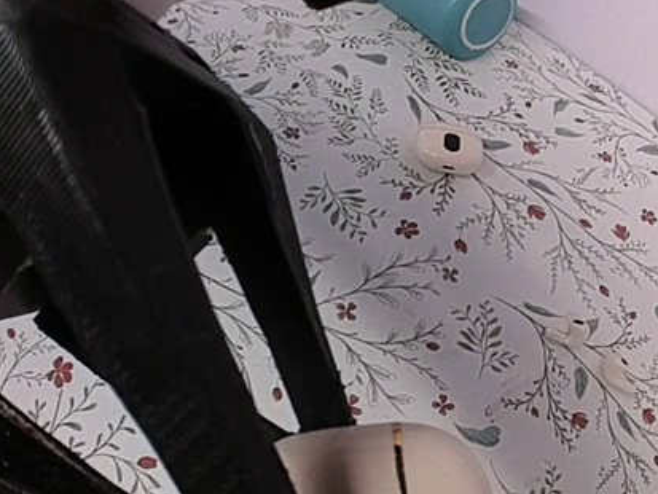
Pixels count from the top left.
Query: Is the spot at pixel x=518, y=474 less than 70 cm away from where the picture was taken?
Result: yes
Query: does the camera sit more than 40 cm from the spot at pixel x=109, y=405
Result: no
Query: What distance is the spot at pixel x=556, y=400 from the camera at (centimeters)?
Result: 30.4
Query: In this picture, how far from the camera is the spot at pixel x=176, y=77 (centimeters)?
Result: 8.7
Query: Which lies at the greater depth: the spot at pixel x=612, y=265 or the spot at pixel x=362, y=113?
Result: spot at pixel x=362, y=113
